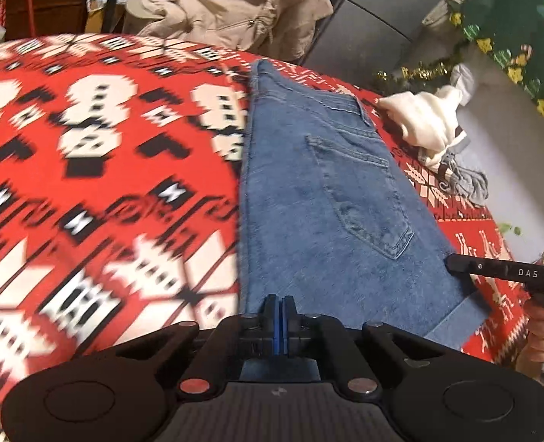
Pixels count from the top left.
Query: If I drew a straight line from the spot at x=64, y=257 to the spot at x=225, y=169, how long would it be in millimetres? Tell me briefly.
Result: approx 142 mm
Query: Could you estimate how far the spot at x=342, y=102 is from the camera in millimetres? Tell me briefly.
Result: Approximately 359 mm.
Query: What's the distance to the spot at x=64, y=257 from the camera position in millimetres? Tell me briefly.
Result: 135 mm from the camera.
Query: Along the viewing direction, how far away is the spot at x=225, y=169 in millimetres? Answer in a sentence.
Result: That's 231 mm.
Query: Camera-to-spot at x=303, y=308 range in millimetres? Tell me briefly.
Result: 175 mm.
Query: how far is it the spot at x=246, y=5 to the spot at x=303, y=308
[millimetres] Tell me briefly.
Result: Close to 733 mm.
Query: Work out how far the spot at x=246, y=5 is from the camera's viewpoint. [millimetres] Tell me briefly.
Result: Close to 572 mm.
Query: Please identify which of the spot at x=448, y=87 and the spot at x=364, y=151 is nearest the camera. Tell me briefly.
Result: Closer: the spot at x=364, y=151
